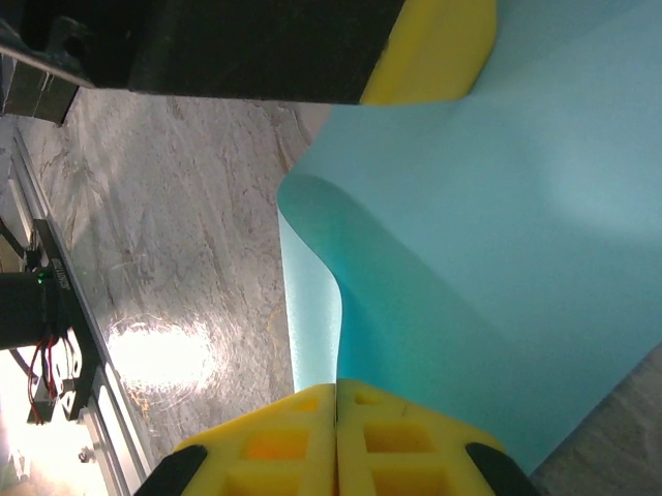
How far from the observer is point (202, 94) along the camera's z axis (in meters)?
0.061

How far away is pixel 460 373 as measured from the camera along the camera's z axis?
3.73 inches

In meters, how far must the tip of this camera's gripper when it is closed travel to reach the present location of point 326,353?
0.032

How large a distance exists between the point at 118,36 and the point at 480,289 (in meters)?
0.084

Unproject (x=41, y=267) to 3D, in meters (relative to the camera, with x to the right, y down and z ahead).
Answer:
(-0.257, 0.016, 0.354)

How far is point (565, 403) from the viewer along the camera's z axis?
7.9cm

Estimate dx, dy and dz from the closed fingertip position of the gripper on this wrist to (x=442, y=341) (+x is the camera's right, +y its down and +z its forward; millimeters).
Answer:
(26, -13, 5)

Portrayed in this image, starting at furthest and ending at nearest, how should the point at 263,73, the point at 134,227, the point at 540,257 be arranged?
the point at 134,227 > the point at 540,257 > the point at 263,73

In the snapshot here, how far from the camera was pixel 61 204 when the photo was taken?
35.5cm

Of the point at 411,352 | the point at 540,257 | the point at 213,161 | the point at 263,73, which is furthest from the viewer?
the point at 213,161

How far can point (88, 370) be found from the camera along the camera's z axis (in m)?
0.282

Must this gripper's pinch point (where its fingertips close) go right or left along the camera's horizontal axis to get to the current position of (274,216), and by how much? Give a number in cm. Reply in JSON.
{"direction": "left", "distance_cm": 2.2}

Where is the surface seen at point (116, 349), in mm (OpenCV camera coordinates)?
(-137, 64, 254)

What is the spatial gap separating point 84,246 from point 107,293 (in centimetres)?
6.2

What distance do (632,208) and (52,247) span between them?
0.420 m

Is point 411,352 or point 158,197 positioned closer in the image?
point 411,352

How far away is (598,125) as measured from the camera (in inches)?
2.98

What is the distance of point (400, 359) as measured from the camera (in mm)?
106

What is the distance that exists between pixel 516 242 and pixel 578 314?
18mm

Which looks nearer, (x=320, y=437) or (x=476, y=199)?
(x=320, y=437)

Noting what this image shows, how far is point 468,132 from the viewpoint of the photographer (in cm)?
9.4

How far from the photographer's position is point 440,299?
99 mm

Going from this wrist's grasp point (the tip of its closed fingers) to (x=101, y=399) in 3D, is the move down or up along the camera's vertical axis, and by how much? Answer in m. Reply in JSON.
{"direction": "down", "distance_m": 0.069}

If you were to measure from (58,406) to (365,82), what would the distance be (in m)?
0.373

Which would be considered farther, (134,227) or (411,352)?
(134,227)

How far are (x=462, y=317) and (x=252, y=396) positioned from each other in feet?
0.303

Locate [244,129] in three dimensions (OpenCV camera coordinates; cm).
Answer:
(-3.4, -4.6, 15.7)
